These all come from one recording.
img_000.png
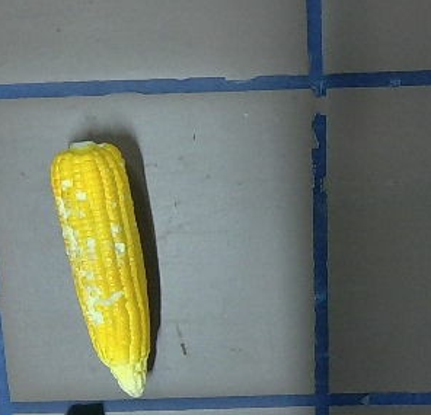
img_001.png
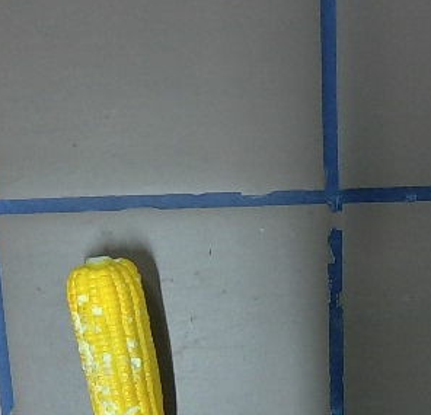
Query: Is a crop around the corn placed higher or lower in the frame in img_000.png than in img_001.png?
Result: Higher
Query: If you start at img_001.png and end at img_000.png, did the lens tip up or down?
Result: Down
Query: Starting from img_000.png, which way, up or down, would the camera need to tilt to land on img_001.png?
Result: Up
